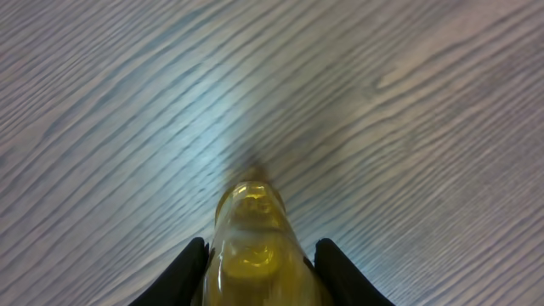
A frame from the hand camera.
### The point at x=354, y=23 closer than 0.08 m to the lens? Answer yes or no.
No

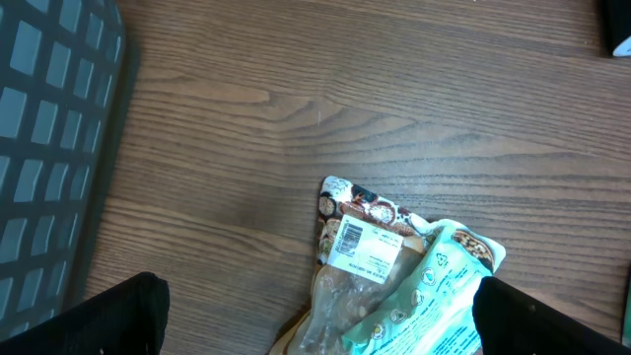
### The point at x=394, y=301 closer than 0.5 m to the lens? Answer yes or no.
Yes

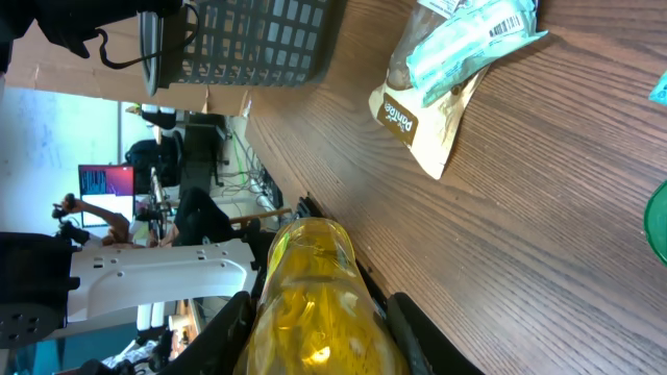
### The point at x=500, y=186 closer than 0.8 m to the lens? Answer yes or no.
Yes

